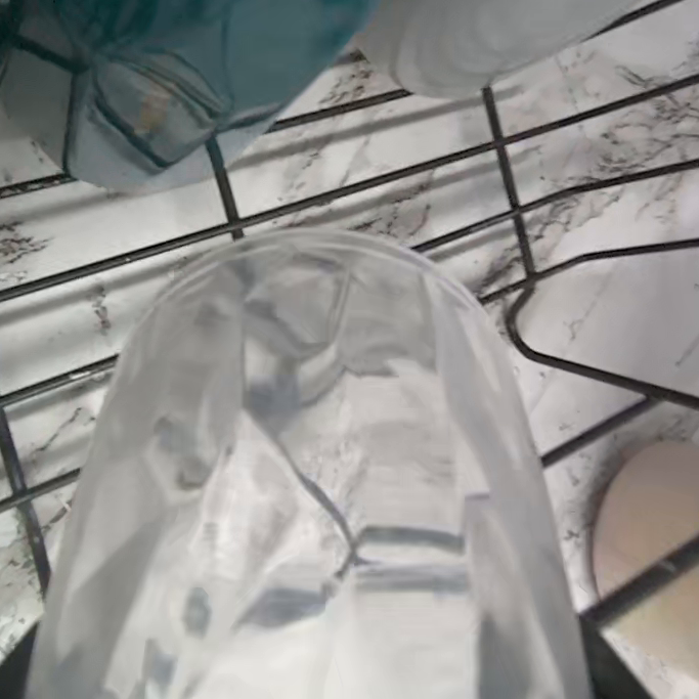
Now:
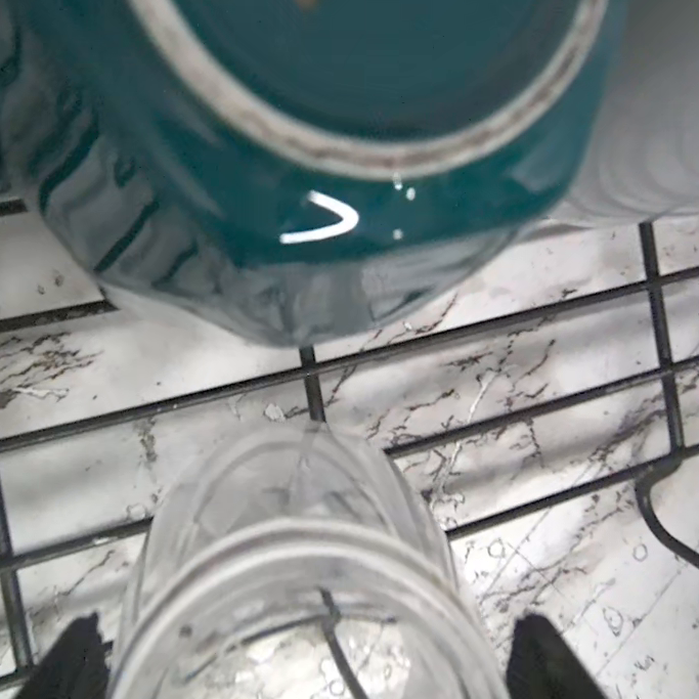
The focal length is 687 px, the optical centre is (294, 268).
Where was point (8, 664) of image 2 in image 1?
out of view
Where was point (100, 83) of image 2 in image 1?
out of view
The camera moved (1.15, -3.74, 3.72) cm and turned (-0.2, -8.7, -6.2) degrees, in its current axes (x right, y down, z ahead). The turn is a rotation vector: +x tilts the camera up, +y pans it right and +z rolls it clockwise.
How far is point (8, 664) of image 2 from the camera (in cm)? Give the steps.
In image 1: out of view, so can't triangulate
Estimated depth ≈ 18.2 cm
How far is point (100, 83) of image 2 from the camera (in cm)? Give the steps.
In image 1: out of view, so can't triangulate
Estimated depth ≈ 5.5 cm
